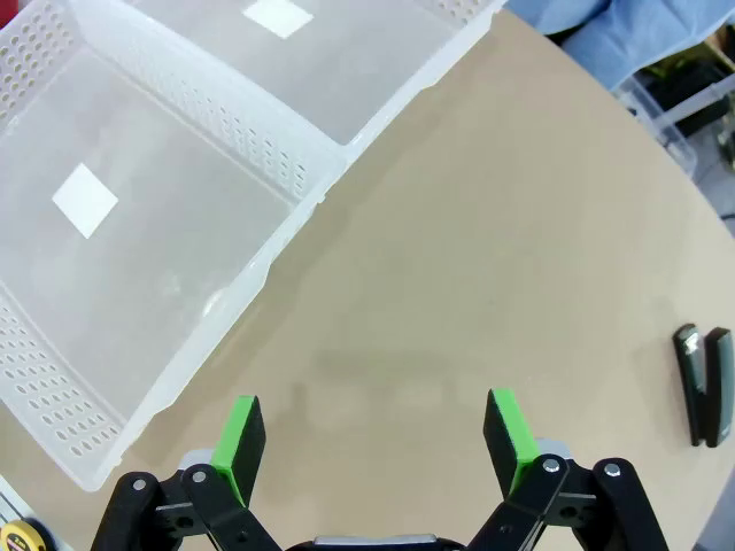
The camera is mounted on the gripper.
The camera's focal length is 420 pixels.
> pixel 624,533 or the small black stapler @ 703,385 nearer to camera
pixel 624,533
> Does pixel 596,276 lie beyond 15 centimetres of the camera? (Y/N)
Y
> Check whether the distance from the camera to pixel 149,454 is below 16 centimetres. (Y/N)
N
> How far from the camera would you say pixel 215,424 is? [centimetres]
24.1
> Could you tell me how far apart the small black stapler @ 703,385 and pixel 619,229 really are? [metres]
0.168
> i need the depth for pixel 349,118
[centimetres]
28.1
